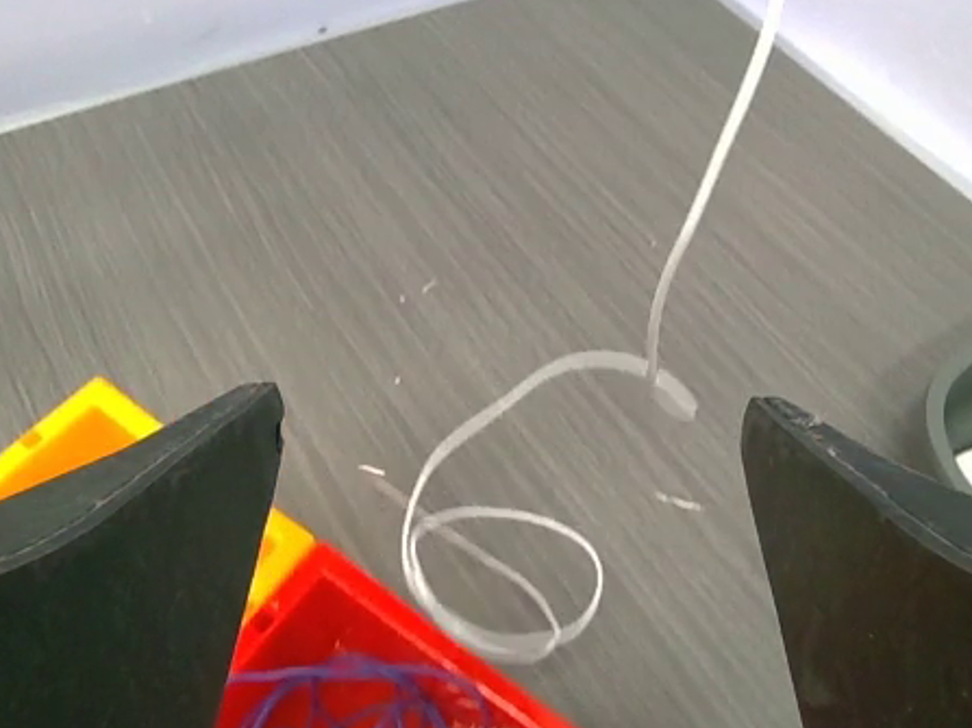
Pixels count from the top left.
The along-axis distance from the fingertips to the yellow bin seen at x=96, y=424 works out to 10.2 cm.
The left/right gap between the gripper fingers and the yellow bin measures 16.9 cm to the left.
